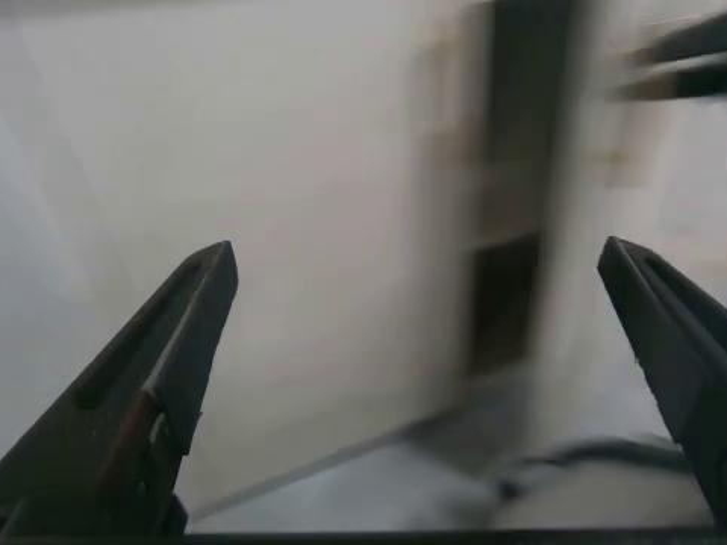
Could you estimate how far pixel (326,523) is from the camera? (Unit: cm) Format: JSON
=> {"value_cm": 74.5}
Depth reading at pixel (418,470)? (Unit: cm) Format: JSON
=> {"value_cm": 80.2}
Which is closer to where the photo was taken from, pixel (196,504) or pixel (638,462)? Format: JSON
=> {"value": "pixel (638,462)"}
